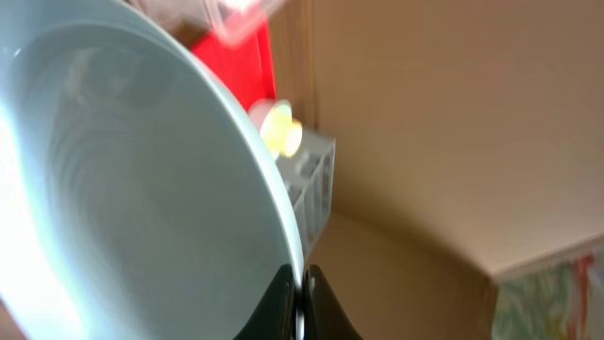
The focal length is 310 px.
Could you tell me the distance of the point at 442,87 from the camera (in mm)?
574

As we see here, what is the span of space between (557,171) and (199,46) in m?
0.69

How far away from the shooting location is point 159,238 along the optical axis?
0.423 feet

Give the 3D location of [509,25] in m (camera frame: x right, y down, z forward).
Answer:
(0.297, -0.210, 0.437)

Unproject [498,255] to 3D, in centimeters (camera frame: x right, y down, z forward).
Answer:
(61.8, 26.6, 95.8)

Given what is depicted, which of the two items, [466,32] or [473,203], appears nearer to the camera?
[466,32]

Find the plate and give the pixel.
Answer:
(142, 190)

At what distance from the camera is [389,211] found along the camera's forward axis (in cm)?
106.8

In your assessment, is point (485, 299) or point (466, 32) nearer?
point (466, 32)

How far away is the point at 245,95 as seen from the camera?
0.51 metres

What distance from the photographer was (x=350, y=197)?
44.62 inches

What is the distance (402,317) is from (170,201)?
3.911 ft

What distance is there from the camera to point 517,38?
446mm

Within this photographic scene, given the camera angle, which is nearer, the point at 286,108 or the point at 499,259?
the point at 286,108

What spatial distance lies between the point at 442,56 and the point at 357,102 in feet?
0.76

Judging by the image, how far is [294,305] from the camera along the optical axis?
0.08 m

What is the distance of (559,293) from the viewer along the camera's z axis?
948mm
